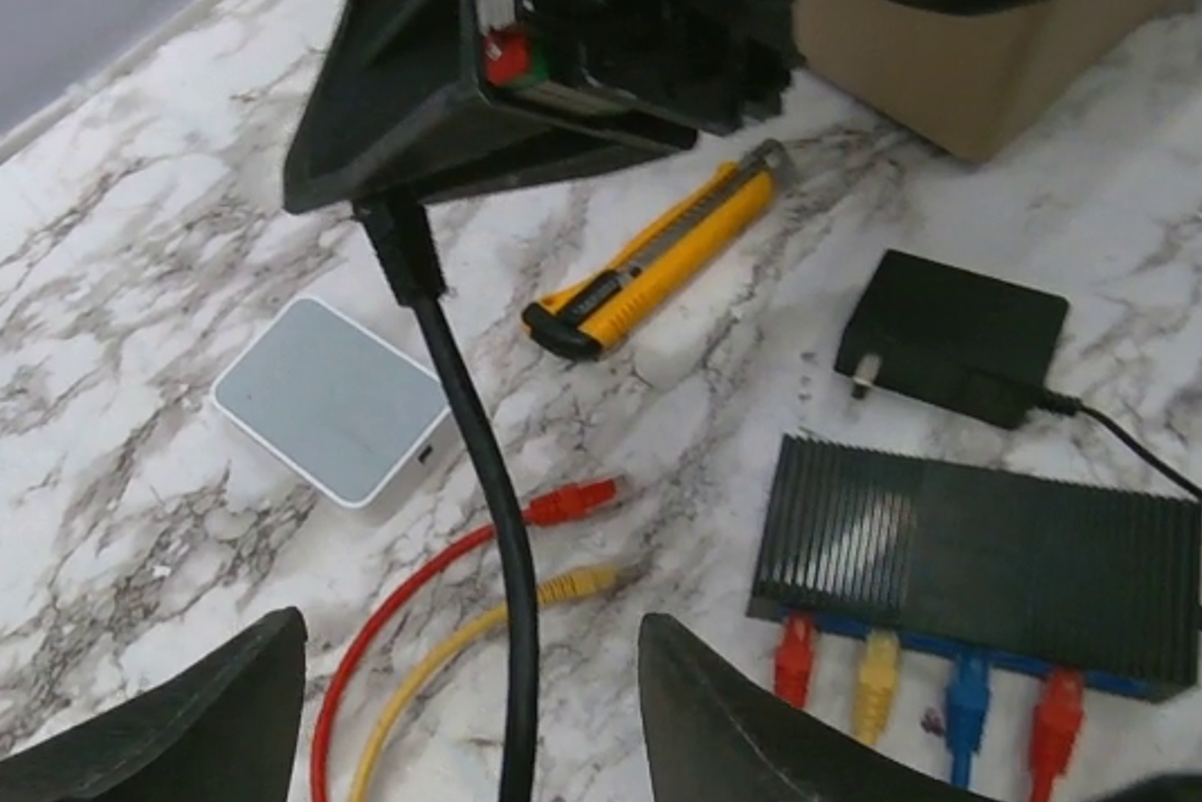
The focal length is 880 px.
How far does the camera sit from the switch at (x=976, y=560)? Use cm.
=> 30.1 cm
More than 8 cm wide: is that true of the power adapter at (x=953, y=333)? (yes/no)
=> No
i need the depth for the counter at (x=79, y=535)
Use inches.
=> 16.2 in
